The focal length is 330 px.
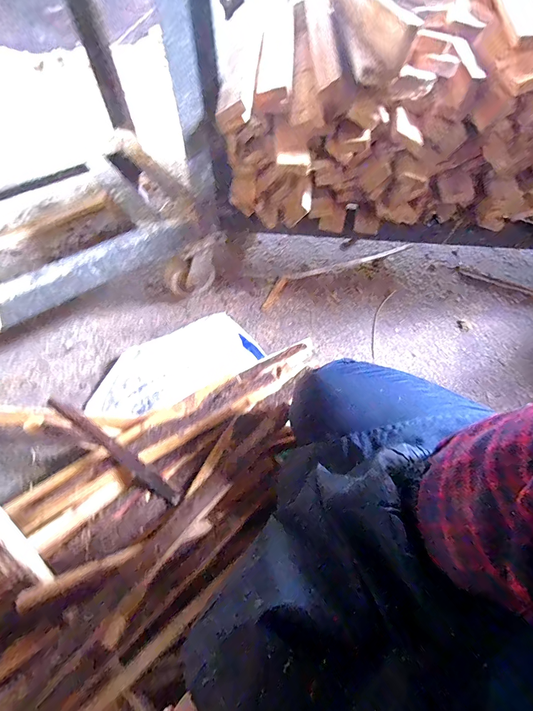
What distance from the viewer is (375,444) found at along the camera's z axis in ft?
1.16

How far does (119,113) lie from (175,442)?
0.83 metres

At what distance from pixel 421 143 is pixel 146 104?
25.00 inches

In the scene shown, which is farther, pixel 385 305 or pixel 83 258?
pixel 385 305

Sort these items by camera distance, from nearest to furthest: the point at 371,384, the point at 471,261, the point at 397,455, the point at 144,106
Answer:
1. the point at 397,455
2. the point at 371,384
3. the point at 144,106
4. the point at 471,261

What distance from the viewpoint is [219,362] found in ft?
2.39

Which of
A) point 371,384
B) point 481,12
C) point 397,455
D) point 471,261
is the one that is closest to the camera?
point 397,455

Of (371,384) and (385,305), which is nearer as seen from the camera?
(371,384)

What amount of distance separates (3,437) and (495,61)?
1.10 m

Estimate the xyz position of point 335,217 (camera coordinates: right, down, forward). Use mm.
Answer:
(157, -312, 745)

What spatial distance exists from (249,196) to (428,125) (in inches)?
14.51

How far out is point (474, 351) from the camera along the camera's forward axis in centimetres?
77.1

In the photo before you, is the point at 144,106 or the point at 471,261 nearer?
the point at 144,106

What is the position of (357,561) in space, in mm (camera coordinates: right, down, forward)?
(106, 240, 383)

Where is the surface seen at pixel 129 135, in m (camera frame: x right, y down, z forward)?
(-0.350, -0.560, 0.839)

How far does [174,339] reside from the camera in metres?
0.74

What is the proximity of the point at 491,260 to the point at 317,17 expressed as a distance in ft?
2.39

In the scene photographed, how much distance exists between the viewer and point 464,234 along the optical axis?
788 millimetres

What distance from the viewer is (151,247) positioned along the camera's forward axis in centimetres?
66.8

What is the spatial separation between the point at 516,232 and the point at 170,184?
0.82m

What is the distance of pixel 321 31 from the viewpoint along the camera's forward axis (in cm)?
59.6

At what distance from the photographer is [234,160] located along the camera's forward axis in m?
0.69

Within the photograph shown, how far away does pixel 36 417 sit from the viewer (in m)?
0.54
